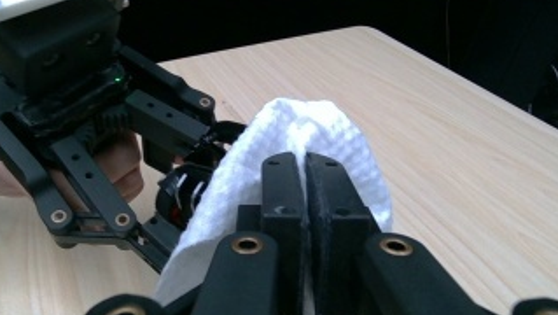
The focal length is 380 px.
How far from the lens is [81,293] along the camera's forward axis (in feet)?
0.789

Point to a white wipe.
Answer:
(301, 147)

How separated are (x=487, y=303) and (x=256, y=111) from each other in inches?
10.61

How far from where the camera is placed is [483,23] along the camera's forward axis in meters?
1.380

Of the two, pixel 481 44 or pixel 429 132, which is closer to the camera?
pixel 429 132

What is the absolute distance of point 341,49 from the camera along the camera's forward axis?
1.802 ft

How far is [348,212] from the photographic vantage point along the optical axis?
0.074 metres

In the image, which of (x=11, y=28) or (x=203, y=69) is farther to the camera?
(x=203, y=69)

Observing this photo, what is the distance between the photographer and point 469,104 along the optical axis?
1.506 ft

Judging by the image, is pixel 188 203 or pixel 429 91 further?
pixel 429 91

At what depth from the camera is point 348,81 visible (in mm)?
479

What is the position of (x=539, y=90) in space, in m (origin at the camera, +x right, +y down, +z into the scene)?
(1.012, -0.263, 1.520)

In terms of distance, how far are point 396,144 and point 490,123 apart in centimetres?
12.7

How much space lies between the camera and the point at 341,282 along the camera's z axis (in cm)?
7.4

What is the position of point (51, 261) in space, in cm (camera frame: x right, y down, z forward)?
(-15.7, 7.2, 25.5)

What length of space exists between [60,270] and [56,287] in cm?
1.4

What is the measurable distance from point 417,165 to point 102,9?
0.307m

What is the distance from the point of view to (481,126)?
0.424 meters
